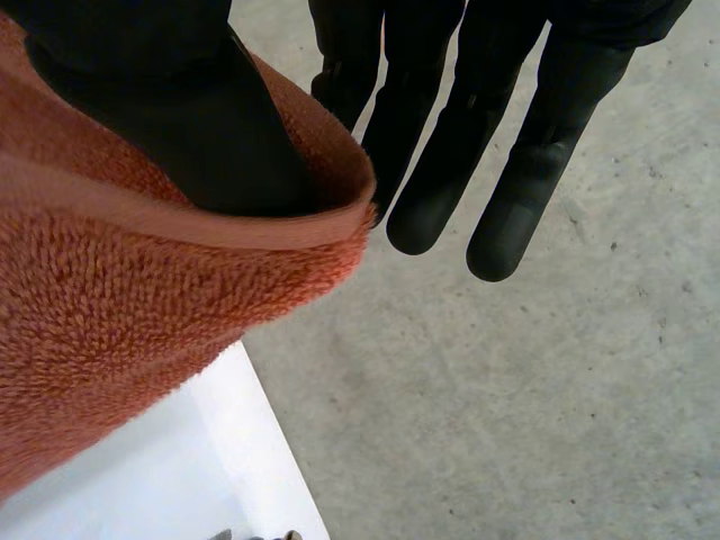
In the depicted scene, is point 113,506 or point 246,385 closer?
point 113,506

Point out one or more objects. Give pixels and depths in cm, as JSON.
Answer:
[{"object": "grey concrete", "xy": [564, 394], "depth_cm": 64.8}]

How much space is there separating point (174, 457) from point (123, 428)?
78mm

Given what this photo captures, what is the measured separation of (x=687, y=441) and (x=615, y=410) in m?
0.097

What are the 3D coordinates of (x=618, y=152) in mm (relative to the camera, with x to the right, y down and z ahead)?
(371, -161, 623)

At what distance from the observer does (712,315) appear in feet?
1.965

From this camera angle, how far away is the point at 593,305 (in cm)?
63.5

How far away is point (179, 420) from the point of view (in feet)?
1.797

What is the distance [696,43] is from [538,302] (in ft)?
1.340

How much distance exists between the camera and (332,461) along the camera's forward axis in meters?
0.739

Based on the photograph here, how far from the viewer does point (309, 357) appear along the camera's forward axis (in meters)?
0.744

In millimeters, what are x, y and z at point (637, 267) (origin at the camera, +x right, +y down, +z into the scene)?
(397, 1, 620)

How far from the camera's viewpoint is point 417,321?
27.47 inches

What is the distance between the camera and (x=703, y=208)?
599mm

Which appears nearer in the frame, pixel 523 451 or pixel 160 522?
pixel 160 522

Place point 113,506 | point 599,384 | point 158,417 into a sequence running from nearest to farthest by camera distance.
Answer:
point 113,506, point 158,417, point 599,384

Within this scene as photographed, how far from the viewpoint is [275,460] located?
0.698m

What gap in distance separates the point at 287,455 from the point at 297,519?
0.098 metres
